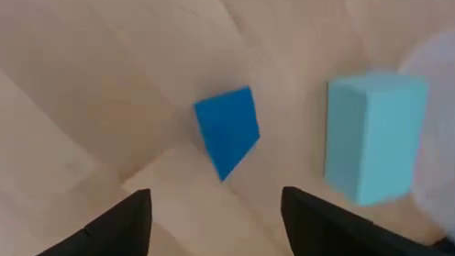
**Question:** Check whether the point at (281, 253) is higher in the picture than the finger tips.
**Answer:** no

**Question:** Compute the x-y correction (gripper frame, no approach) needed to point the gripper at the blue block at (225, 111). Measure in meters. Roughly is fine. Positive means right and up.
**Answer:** [0.01, 0.02]

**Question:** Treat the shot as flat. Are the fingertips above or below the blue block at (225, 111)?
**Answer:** below

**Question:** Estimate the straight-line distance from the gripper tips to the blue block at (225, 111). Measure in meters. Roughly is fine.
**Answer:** 0.05

